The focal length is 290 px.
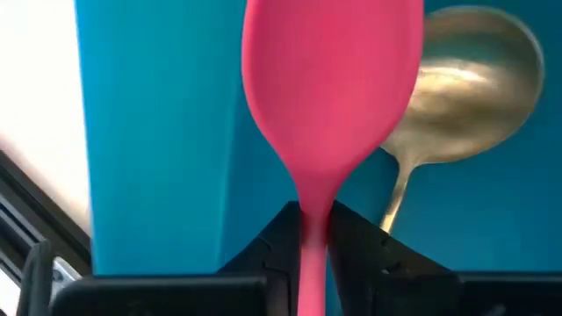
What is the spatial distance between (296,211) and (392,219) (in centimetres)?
5.7

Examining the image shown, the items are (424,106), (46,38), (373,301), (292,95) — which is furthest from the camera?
(46,38)

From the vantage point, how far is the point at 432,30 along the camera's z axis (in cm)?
10.1

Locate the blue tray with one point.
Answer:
(168, 132)

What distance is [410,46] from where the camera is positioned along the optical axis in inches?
3.10

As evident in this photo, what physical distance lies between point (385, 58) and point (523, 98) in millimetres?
60

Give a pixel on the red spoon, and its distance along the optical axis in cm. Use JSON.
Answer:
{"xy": [333, 115], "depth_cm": 8.4}

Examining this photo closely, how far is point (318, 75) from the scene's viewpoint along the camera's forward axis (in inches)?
3.21

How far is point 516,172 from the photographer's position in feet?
0.35

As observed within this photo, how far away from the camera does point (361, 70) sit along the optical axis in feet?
0.26

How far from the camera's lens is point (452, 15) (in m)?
0.10

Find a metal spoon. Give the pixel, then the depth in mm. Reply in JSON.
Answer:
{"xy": [465, 88], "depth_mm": 103}

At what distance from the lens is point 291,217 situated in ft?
0.29

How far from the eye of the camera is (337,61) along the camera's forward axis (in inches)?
3.15

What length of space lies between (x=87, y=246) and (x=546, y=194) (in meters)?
0.24

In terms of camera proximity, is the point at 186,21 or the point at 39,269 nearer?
the point at 186,21

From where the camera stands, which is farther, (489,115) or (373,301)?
(489,115)

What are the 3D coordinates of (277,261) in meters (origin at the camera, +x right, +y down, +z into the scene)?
(-0.001, 0.022, 0.063)

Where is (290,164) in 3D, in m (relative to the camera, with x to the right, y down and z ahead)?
(0.002, 0.001, 0.090)

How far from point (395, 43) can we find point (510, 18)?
0.05 m
